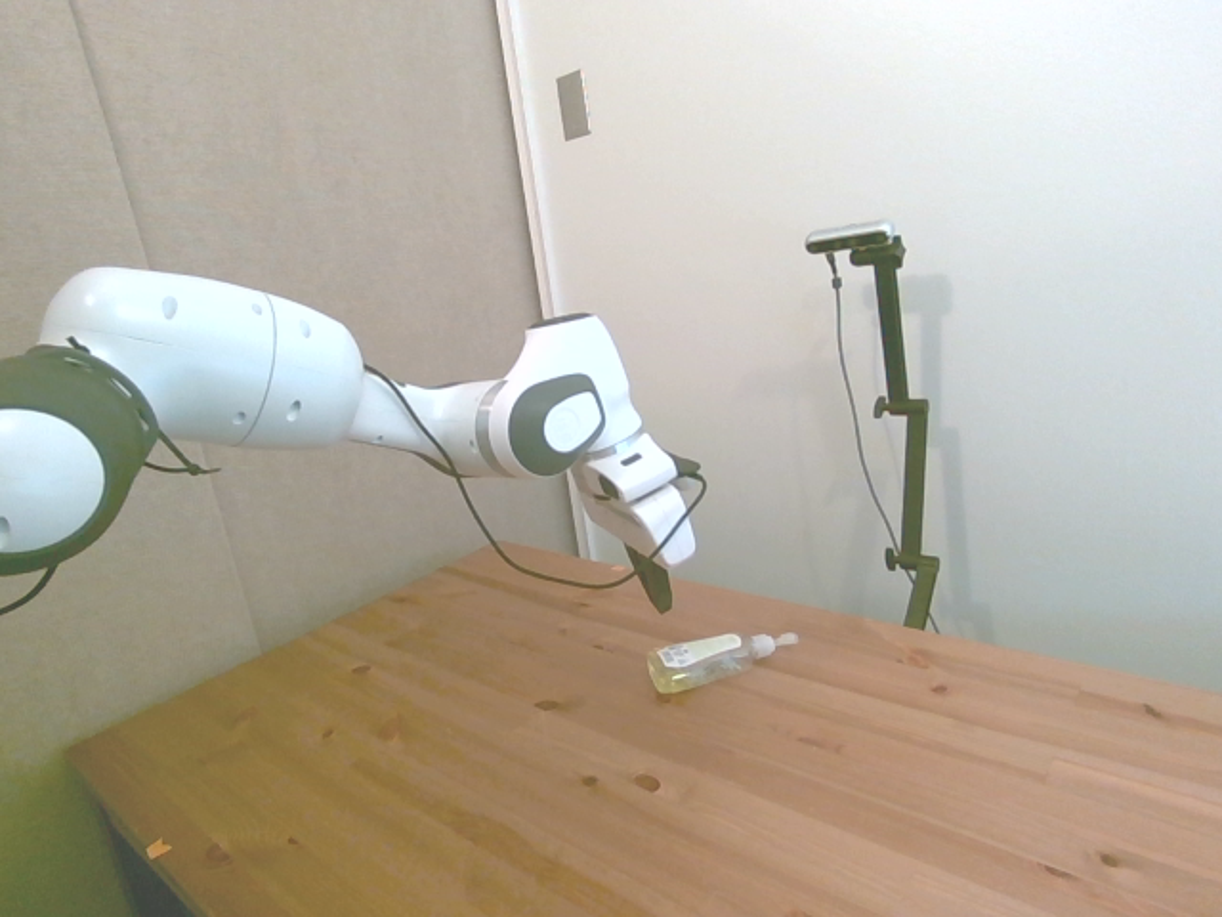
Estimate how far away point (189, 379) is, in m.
0.458
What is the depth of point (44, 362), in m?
0.386
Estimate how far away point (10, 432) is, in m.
0.353
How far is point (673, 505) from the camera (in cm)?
72.8
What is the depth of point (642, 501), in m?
0.726
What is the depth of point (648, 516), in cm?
71.9
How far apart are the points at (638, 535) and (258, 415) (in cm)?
39.0
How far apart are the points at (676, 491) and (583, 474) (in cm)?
9.8
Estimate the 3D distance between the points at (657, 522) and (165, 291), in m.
0.440
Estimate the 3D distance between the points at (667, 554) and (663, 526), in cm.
2.8
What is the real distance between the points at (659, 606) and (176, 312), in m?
0.562
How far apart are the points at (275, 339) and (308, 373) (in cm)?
2.9
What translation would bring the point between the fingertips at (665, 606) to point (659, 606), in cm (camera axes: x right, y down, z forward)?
-0.7, -0.3, -1.4
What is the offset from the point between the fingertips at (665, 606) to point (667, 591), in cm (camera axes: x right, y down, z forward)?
0.1, -2.0, -1.6
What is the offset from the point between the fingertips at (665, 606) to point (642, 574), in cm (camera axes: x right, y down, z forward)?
-2.7, -3.9, -1.8
